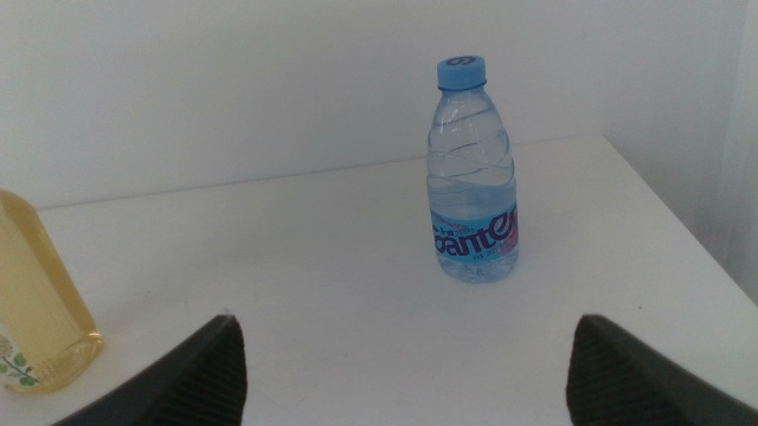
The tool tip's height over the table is 169 millimeters.
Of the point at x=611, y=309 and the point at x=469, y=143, the point at x=611, y=309 is lower.
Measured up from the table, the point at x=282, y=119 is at 71 millimeters.
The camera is 255 millimeters above the table.
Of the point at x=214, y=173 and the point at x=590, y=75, the point at x=590, y=75 is higher.
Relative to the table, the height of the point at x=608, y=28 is 120 millimeters.
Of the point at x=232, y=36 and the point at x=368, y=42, the point at x=368, y=42 is lower.
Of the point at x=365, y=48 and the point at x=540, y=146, the point at x=365, y=48 is higher.
